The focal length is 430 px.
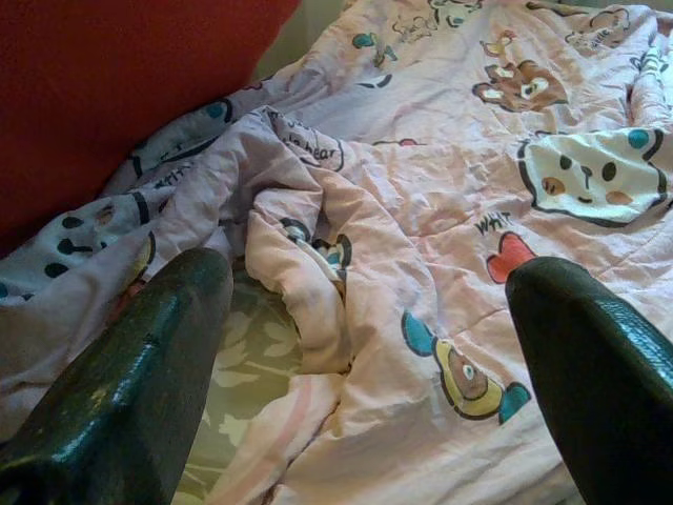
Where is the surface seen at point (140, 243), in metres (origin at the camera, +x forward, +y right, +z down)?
(0.435, -0.200, -0.007)

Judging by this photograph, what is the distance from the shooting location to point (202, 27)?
1.640 ft

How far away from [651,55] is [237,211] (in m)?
0.922

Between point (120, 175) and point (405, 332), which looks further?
point (120, 175)

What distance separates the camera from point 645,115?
64.5 centimetres

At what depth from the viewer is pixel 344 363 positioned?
0.369 meters

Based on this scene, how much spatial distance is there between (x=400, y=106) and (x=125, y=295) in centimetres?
52.4

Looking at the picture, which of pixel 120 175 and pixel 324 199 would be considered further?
pixel 120 175

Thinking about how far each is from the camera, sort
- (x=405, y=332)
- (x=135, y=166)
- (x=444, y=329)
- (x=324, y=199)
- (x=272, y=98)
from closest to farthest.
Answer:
(x=405, y=332) → (x=444, y=329) → (x=324, y=199) → (x=135, y=166) → (x=272, y=98)

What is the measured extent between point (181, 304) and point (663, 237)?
0.589 meters

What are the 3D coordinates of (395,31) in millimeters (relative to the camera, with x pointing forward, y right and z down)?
(963, 143, -505)

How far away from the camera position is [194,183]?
43.2 cm

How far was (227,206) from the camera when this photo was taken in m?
0.452

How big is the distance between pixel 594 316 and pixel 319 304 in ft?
1.015

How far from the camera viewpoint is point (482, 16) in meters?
1.034

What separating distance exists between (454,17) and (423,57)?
261 mm

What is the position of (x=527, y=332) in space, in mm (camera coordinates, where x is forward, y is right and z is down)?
(93, 43, 18)

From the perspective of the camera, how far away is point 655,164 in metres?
0.558

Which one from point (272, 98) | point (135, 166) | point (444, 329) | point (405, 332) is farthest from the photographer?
point (272, 98)

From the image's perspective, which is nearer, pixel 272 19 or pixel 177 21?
pixel 177 21

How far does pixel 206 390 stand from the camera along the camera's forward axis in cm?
9.0

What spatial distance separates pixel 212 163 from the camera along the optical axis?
0.445 meters

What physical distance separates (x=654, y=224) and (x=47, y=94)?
0.677 meters
